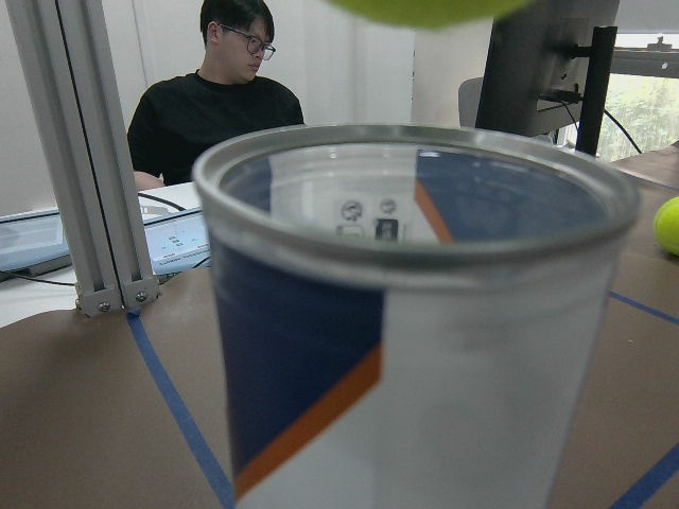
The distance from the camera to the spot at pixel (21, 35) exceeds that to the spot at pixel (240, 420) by 17.6 cm.
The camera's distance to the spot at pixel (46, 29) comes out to 35.1 cm.
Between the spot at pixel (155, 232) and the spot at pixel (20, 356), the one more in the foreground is the spot at pixel (20, 356).
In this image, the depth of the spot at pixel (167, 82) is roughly 142.4 cm.
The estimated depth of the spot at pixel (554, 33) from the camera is 89.6 cm.
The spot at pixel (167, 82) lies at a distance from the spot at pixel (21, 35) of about 116.0 cm.
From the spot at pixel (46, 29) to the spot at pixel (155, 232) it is 50.6 cm.
